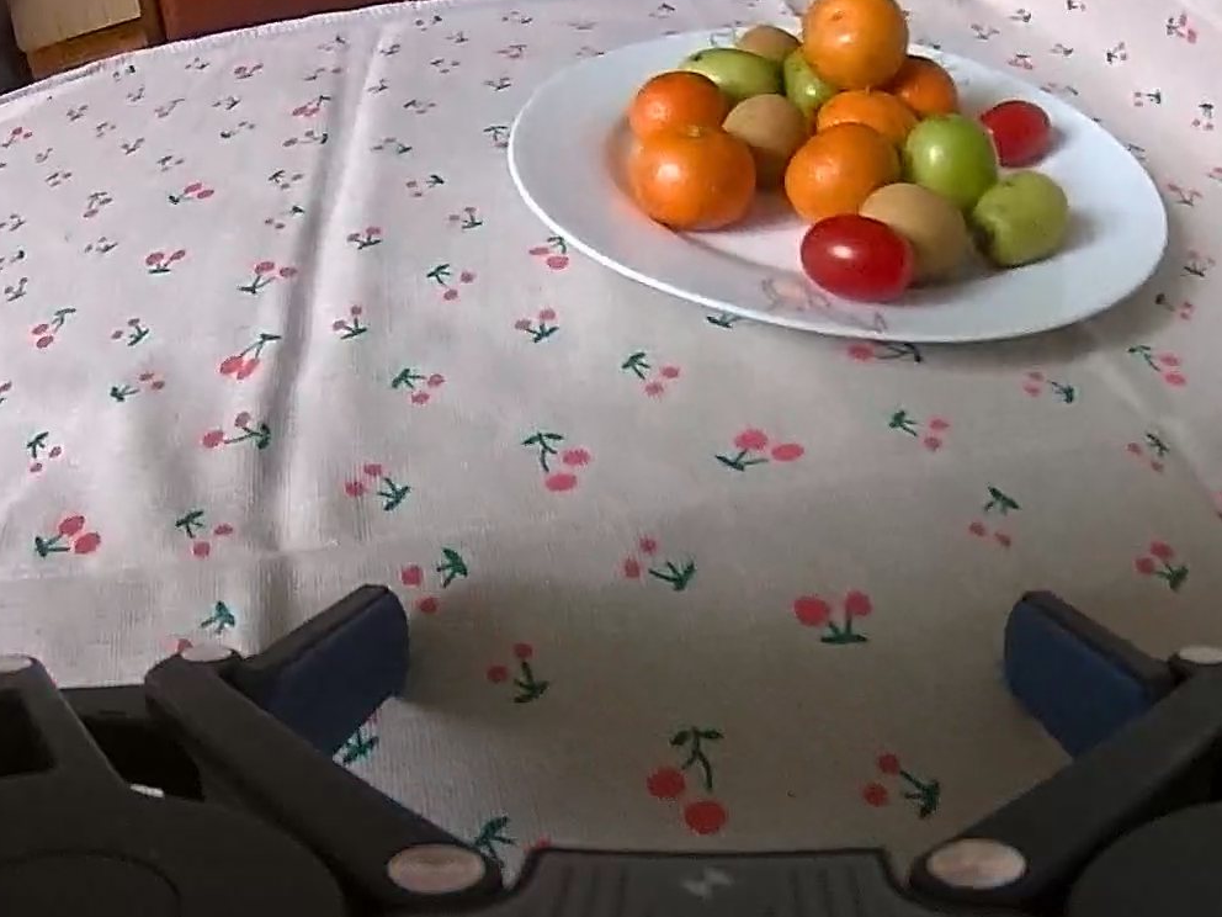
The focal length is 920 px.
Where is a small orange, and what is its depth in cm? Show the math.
Position in the image: (843, 164)
Edges: (792, 205), (882, 135)
Size in the image = √((882 − 792)² + (205 − 135)²) = 114 px
Real size ≈ 3.1 cm
Distance from the camera = focal length × real size / size in the image = 920 × 3.1 / 114 = 25.0 cm
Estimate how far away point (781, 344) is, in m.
0.219
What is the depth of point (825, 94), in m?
0.284
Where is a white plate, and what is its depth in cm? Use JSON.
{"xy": [569, 136], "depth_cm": 27.8}
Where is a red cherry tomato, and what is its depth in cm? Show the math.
Position in the image: (856, 259)
Edges: (802, 243), (911, 274)
Size in the image = √((911 − 802)² + (274 − 243)²) = 113 px
Real size ≈ 2.6 cm
Distance from the camera = focal length × real size / size in the image = 920 × 2.6 / 113 = 21.2 cm
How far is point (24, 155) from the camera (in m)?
0.305
